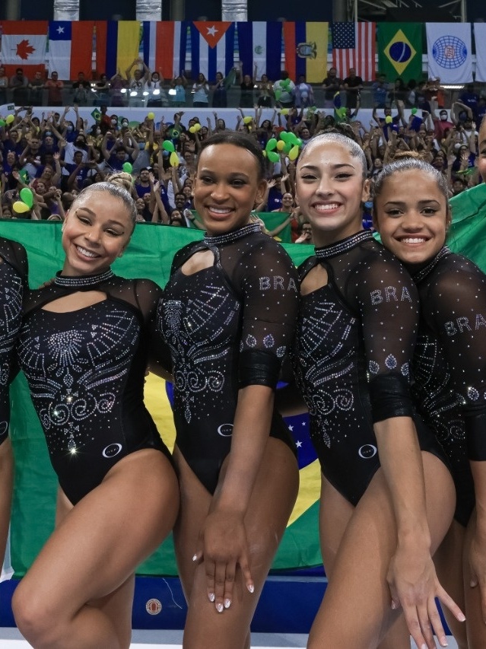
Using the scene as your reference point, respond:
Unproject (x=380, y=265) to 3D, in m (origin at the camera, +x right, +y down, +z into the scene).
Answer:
(0.40, -0.17, 2.26)

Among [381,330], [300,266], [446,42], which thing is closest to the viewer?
[381,330]

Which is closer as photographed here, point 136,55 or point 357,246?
point 357,246

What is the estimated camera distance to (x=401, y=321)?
2.16 meters

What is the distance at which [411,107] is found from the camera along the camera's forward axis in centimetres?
1565

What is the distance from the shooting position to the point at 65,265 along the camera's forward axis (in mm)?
2771

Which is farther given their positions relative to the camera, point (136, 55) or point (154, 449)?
point (136, 55)

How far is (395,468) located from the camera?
2.01 metres

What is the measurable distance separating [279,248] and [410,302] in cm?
48

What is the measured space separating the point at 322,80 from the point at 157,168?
8.78 m

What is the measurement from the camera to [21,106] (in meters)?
14.9

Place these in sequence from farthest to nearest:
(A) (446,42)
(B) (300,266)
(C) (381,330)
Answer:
(A) (446,42), (B) (300,266), (C) (381,330)

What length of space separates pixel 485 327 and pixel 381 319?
0.95 ft

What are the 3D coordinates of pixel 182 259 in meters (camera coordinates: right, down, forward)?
(-0.20, -0.22, 2.62)

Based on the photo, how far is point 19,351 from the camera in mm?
2590

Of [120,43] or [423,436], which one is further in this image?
[120,43]

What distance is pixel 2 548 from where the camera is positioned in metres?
2.57

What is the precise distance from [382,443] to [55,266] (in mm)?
2259

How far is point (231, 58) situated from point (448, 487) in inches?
700

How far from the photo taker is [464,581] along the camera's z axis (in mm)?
2230

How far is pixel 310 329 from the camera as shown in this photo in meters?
2.34

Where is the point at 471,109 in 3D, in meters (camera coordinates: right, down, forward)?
(4.57, -4.28, 15.52)

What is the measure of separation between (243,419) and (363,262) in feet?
1.92
